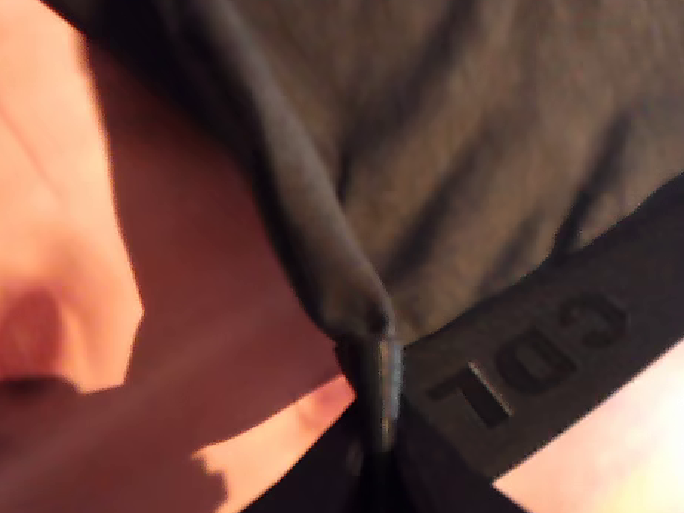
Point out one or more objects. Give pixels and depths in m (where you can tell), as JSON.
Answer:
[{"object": "underwear", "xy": [496, 101], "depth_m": 0.205}, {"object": "darker waistband", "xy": [569, 350]}]

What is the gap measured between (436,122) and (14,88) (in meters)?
0.109

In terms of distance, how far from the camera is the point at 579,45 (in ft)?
0.709

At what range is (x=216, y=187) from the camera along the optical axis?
0.174 metres

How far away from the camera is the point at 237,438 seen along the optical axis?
183 millimetres

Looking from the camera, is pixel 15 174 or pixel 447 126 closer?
pixel 15 174

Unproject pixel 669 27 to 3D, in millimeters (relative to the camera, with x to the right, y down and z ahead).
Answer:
(112, -78, 228)

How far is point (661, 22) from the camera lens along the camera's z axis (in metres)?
0.227

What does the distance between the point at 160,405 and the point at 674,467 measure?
0.649 ft

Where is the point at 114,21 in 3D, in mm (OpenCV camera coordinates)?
(-52, -54, 159)

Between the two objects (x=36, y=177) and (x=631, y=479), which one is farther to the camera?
(x=631, y=479)

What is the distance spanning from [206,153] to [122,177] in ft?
0.070

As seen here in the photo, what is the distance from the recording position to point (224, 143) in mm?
169

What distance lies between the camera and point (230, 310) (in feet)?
0.585

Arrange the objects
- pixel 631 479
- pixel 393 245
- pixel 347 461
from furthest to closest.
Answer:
pixel 631 479, pixel 393 245, pixel 347 461

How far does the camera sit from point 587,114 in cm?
22.0

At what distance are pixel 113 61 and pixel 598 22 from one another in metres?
0.150

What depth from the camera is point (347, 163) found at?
0.189 metres
